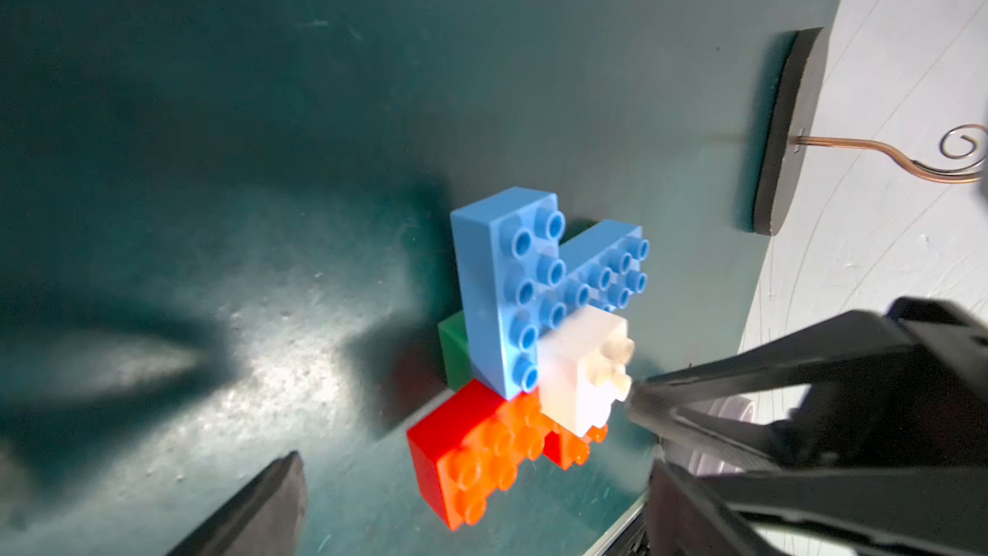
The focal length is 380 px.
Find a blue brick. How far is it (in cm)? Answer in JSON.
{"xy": [507, 229], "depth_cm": 10.8}
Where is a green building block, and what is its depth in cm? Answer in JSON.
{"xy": [450, 329], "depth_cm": 14.9}
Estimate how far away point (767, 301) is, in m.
0.619
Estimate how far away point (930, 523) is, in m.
0.102
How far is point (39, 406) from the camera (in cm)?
8.2
